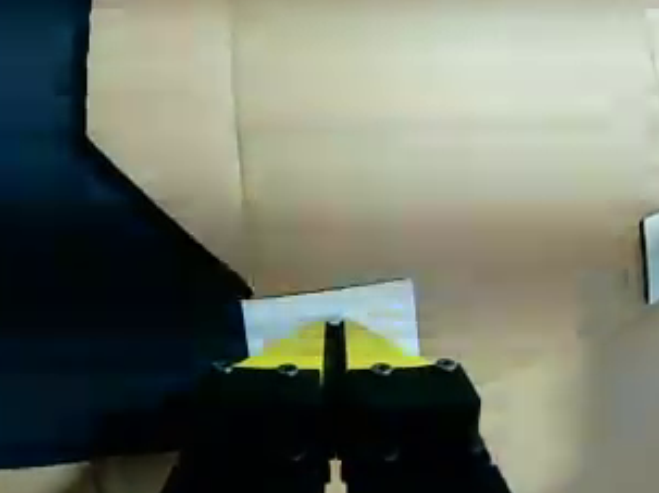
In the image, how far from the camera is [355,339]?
10.3 cm

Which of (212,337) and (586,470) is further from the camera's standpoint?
(586,470)

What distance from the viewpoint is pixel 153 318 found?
10.2cm

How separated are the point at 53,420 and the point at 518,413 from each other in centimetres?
12.8

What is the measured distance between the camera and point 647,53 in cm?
15.2

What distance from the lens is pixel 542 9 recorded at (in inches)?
5.32

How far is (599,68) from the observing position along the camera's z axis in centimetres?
14.2

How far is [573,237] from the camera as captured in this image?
135mm

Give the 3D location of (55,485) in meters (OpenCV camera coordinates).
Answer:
(-0.069, 0.067, 0.093)

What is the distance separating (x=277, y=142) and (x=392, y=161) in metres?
0.03

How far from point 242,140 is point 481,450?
0.09 m

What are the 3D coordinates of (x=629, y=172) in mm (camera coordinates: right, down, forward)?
(112, -22, 144)

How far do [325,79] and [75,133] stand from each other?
65 mm

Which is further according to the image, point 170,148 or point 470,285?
point 470,285

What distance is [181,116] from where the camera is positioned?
102 mm

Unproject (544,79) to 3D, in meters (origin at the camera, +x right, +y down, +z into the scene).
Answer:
(0.072, -0.053, 0.133)

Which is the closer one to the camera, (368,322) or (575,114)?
(368,322)

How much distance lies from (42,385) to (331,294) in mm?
76

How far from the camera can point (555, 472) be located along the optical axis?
13.2 cm

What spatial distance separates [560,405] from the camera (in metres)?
0.13

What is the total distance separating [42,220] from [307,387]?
0.07m
